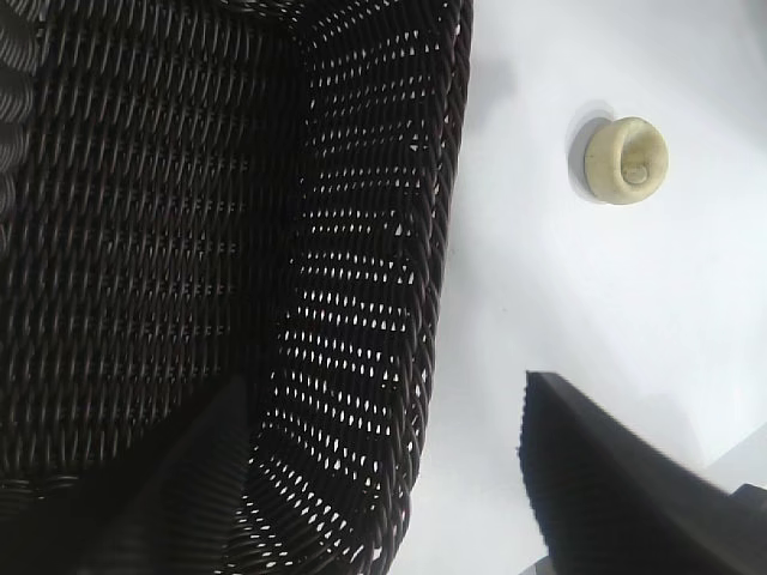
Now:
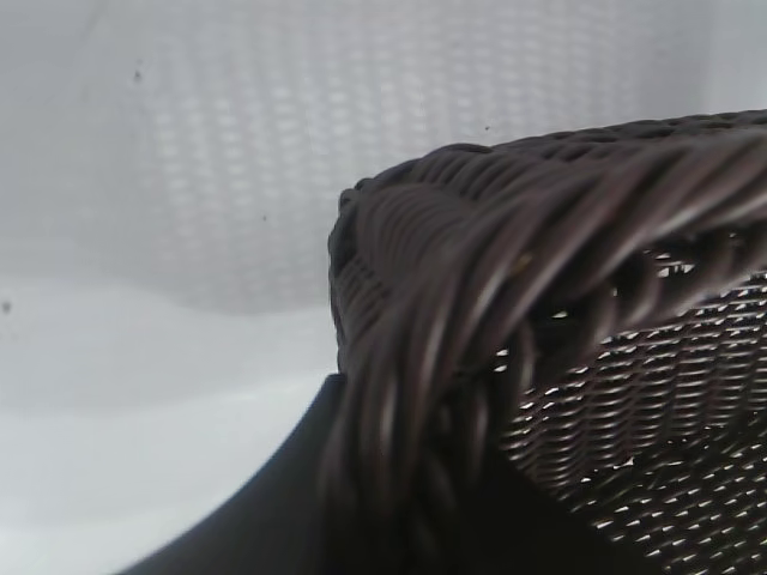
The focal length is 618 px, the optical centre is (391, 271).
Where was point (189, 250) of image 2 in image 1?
out of view
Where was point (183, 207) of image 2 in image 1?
out of view
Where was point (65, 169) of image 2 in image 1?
out of view
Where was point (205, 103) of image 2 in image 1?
out of view
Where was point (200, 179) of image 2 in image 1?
out of view
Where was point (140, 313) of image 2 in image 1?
out of view
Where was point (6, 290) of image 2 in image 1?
out of view
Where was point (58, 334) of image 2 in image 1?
out of view
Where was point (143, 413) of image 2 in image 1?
out of view
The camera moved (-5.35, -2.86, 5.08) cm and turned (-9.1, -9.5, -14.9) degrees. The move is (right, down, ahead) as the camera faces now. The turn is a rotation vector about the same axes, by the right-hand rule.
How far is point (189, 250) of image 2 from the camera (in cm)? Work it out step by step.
Same point in image 1: out of view, so can't triangulate
Estimated depth ≈ 26.2 cm
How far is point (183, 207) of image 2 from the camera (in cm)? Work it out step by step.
Same point in image 1: out of view, so can't triangulate
Estimated depth ≈ 25.5 cm
